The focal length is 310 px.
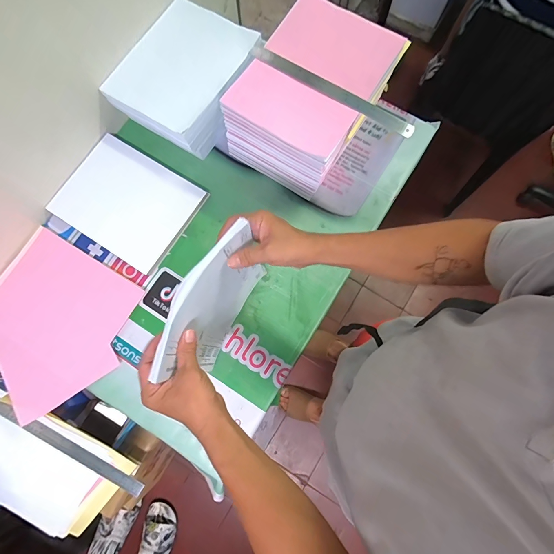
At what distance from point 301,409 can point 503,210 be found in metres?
1.371

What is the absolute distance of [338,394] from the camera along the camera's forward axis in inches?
19.33

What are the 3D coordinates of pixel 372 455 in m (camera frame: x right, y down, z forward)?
(0.089, 0.166, 0.285)

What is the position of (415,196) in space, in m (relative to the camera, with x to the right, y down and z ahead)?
(0.659, -0.376, 1.490)

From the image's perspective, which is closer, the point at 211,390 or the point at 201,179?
the point at 211,390

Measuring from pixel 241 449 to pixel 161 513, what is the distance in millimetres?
1145

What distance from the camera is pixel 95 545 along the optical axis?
1.124m

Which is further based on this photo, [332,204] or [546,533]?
[332,204]

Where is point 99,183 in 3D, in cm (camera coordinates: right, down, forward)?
(-38.5, -20.1, 70.0)

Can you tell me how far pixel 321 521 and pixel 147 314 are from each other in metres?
0.486

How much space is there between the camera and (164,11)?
0.690 m

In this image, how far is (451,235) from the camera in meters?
0.362

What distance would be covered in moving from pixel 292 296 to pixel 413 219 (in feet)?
3.858

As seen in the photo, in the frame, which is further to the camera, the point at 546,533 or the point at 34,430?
the point at 34,430

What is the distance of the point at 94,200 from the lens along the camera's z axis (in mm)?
690

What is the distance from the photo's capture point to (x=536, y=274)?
0.819ft

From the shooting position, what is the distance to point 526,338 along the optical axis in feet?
0.669

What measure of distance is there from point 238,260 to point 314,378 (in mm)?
1021

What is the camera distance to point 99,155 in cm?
71.7

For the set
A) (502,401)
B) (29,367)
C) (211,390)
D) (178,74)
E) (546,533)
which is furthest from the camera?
(178,74)

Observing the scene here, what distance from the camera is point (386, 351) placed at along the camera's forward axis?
0.385m

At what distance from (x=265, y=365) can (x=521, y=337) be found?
46.7cm

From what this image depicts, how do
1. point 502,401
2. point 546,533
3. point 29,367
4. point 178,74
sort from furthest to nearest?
point 178,74 → point 29,367 → point 502,401 → point 546,533
